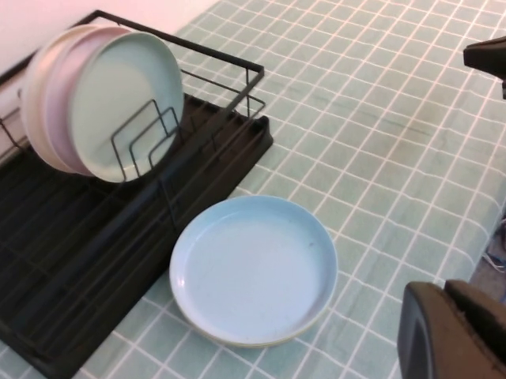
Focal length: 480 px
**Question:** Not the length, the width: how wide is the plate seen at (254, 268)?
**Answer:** approx. 18.7 cm

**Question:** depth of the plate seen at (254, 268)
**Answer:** approx. 55.7 cm

